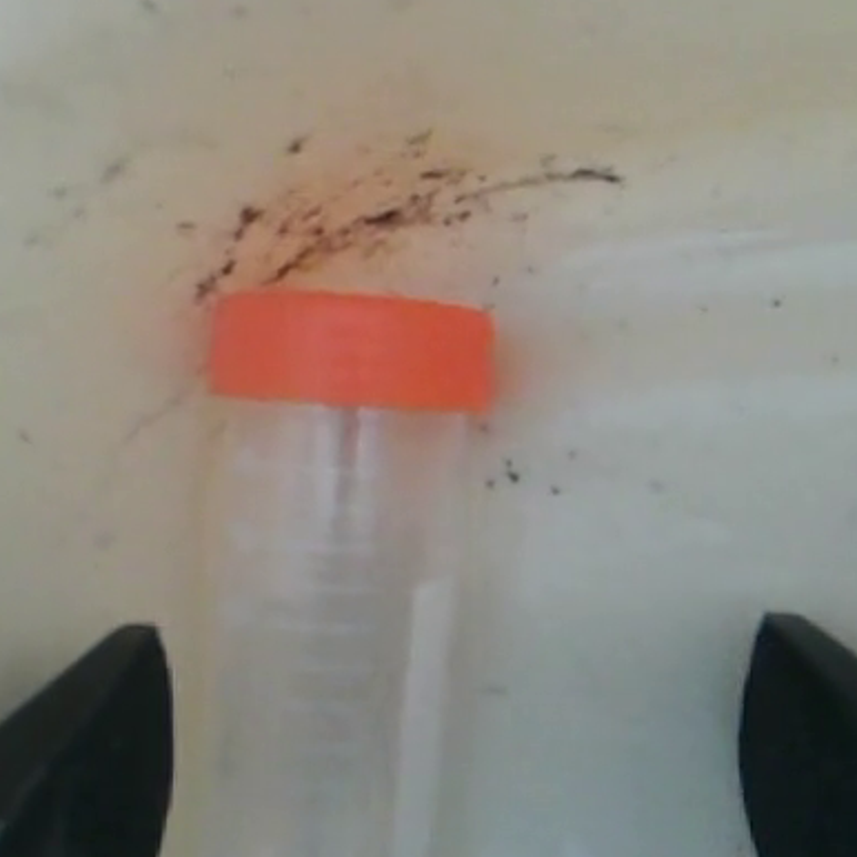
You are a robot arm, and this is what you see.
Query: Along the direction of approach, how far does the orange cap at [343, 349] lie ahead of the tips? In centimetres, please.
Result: about 1.3 centimetres
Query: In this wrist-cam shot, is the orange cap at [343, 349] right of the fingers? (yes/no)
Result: no
